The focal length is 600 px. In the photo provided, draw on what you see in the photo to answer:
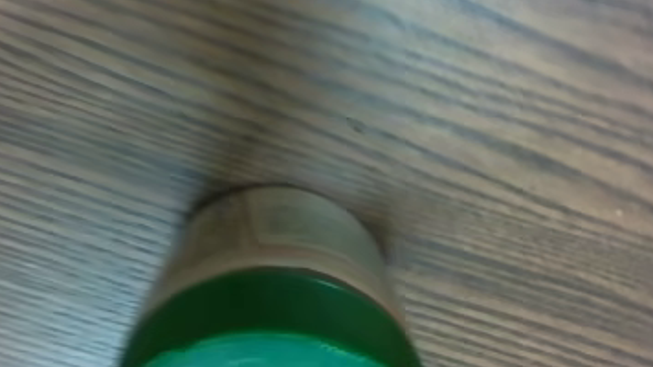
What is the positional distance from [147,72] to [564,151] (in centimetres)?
12.1

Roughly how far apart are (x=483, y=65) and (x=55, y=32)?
0.385ft

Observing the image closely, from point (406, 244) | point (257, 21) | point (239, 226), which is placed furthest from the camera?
point (406, 244)

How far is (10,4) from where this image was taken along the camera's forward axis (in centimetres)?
15.6

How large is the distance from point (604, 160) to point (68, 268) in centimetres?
16.3

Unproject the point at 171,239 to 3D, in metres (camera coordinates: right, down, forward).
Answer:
(-0.047, 0.017, 0.176)

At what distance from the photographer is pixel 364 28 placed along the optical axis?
0.164 meters

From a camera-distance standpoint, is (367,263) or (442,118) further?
(442,118)

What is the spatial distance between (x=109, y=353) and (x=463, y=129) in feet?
0.427

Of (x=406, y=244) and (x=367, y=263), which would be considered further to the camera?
(x=406, y=244)

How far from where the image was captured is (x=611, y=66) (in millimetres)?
172

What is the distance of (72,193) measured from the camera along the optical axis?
17.1 cm

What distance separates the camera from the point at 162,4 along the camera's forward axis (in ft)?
0.521

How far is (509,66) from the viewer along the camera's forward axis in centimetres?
17.0

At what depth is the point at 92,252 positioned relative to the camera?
176 millimetres

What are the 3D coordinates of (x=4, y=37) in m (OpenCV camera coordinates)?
(-0.088, -0.040, 0.158)

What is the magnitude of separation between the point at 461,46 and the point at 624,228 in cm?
7.6

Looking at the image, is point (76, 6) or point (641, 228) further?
point (641, 228)

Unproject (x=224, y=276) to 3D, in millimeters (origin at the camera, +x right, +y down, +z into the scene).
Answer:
(-19, 18, 111)

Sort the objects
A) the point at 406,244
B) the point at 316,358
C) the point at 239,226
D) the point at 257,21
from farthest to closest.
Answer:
1. the point at 406,244
2. the point at 257,21
3. the point at 239,226
4. the point at 316,358

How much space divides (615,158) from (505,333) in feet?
0.205

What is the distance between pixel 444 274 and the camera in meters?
0.186

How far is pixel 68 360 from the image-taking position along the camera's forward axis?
18.5 cm
